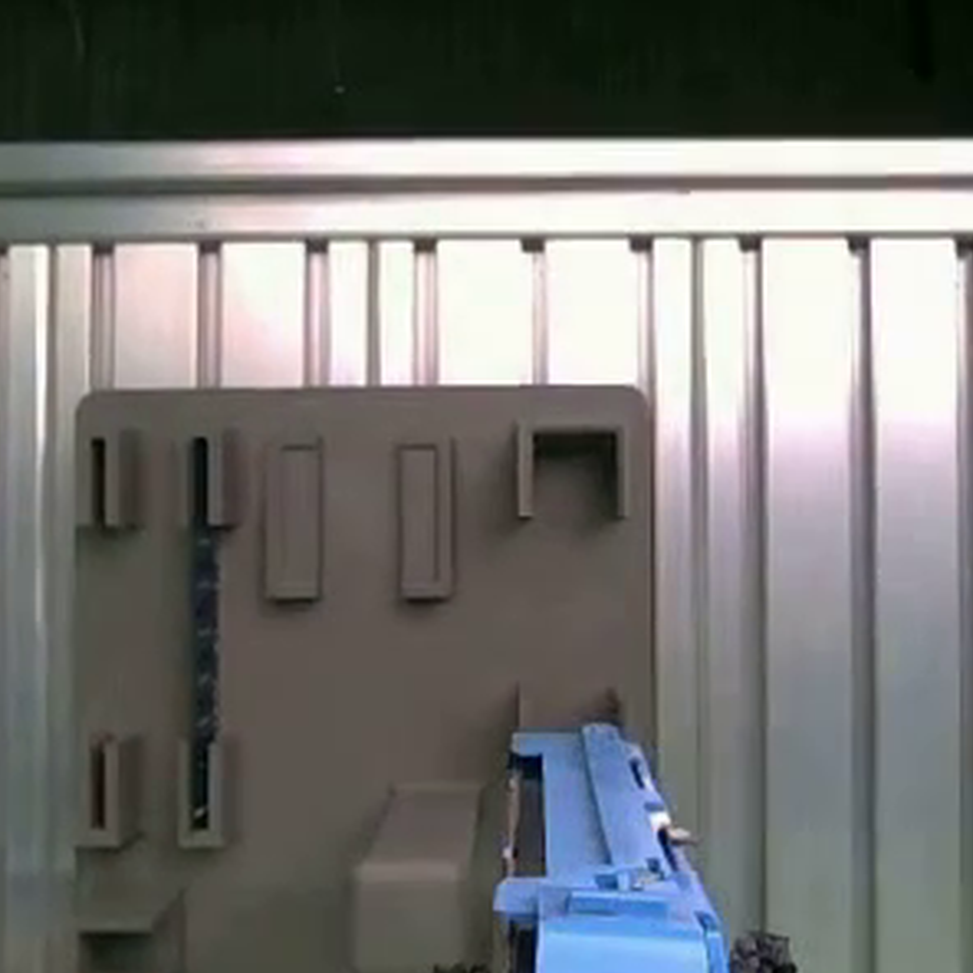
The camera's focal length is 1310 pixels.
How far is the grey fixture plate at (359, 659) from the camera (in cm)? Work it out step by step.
Real size ≈ 20.6 cm
Edge pixels: (75, 699), (653, 694)
Apparent size = √((653 − 75)² + (699 − 694)²) = 578 px
Depth = focal length × real size / apparent size = 1310 × 20.6 / 578 = 46.7 cm
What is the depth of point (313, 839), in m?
0.461
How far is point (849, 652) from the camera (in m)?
0.471
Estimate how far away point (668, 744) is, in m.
0.470
